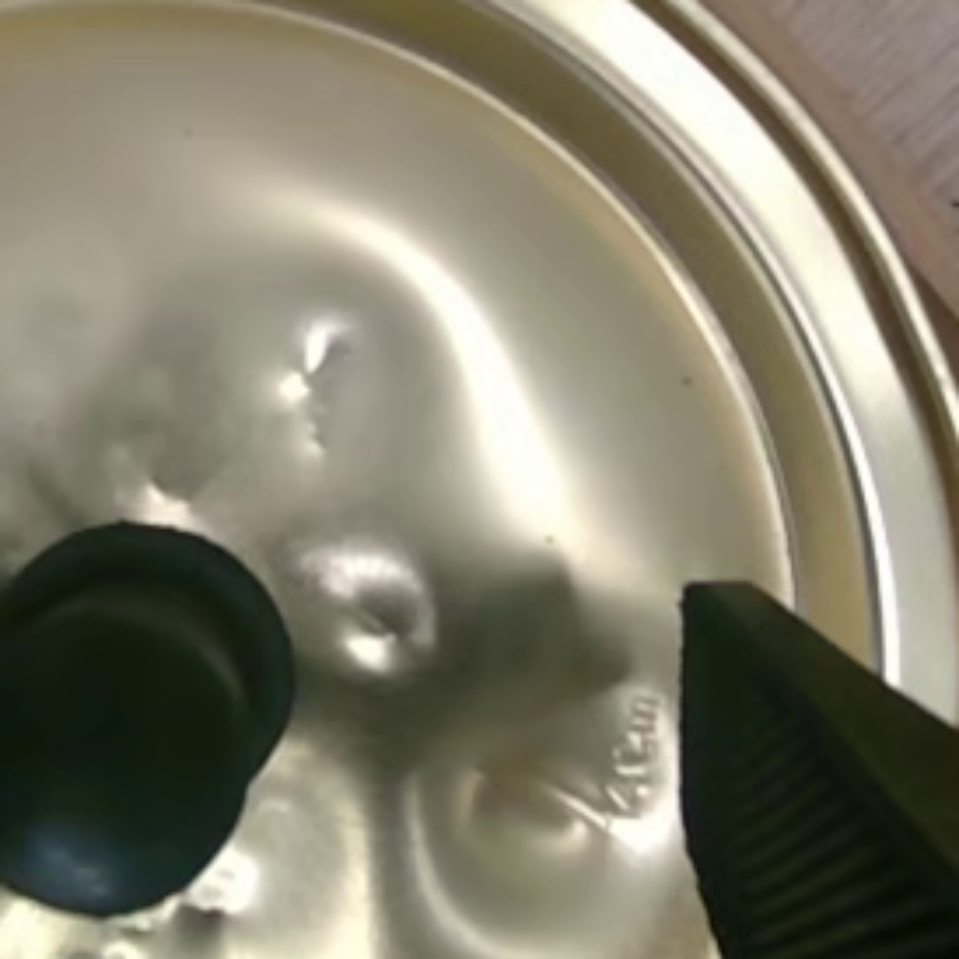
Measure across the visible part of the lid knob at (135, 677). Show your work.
Physical size ≈ 3.3 cm
Endpoints: (36, 902), (198, 537)
Apparent size = √((198 − 36)² + (902 − 537)²) = 399 px
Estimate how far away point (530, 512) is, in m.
0.133
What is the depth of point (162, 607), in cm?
10.8
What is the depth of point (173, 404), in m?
0.128
